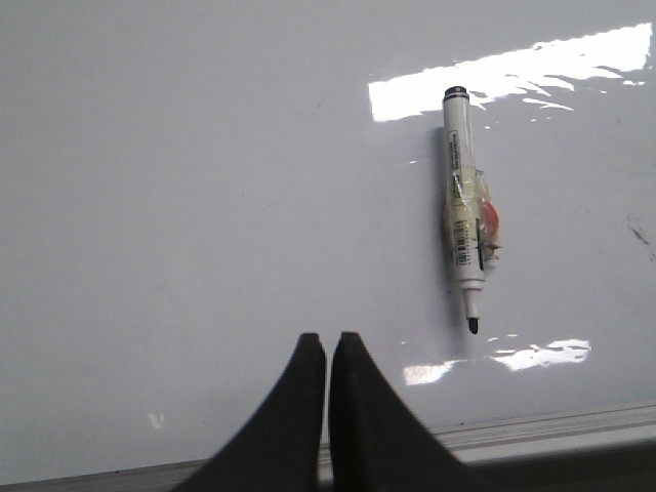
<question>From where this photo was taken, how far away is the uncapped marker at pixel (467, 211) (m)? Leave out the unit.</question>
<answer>0.263</answer>
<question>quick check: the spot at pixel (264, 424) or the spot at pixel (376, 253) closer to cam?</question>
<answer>spot at pixel (264, 424)</answer>
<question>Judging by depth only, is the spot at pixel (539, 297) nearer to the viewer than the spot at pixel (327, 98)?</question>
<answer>yes</answer>
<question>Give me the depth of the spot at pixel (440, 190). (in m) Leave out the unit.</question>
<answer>0.294</answer>
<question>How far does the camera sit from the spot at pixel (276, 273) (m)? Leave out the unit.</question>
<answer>0.284</answer>
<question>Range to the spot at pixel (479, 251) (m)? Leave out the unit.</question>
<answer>0.258</answer>
